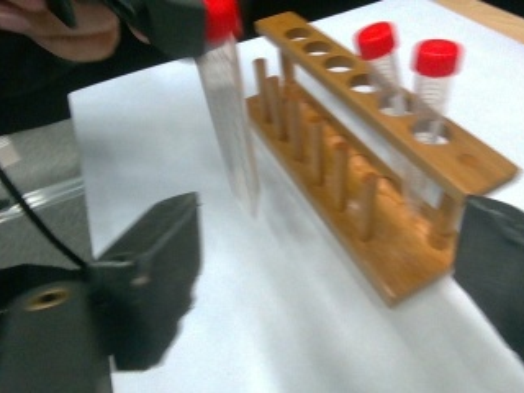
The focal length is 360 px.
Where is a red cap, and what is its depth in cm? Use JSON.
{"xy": [436, 54], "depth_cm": 16.2}
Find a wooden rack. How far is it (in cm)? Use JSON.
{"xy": [398, 239], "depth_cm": 23.4}
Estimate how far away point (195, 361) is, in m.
0.21
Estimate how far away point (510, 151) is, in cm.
30.3
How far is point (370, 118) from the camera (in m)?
0.21
